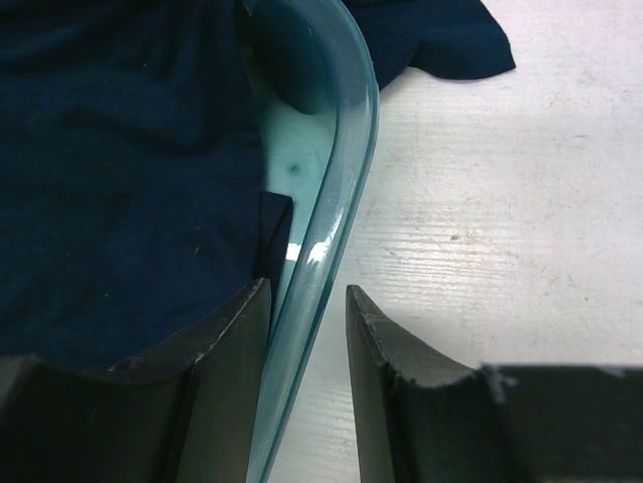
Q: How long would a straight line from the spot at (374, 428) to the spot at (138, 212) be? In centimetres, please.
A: ~19.9 centimetres
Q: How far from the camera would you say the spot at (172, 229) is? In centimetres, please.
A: ~22.3 centimetres
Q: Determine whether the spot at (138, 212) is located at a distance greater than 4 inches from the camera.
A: yep
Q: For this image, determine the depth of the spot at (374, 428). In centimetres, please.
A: ~6.8 centimetres
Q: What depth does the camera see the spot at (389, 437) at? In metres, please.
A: ~0.057 metres
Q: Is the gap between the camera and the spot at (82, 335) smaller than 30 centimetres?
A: yep
